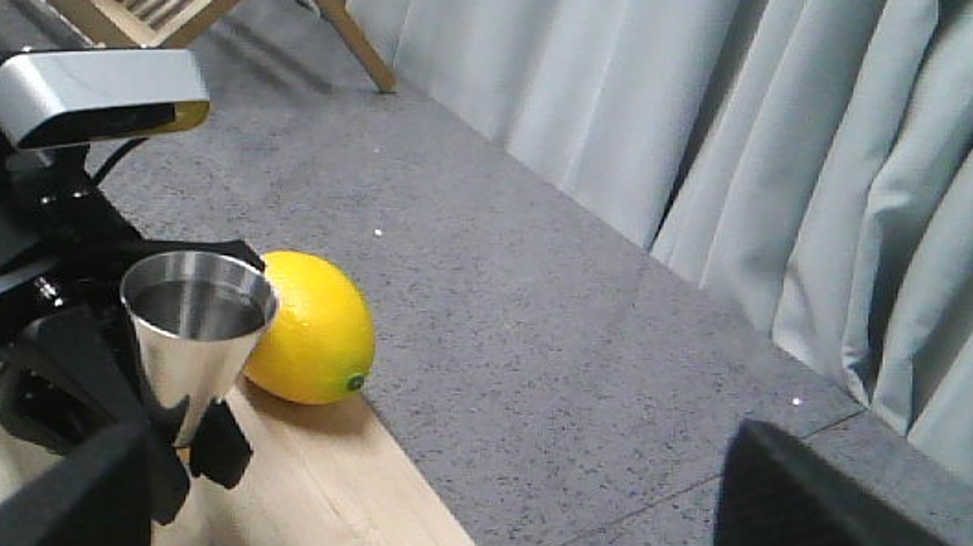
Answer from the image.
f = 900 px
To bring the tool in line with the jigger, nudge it left.
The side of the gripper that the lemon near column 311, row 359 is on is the left.
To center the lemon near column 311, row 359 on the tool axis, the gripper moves 5.9 cm to the left and 11.9 cm down.
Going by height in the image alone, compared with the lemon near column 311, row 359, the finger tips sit lower.
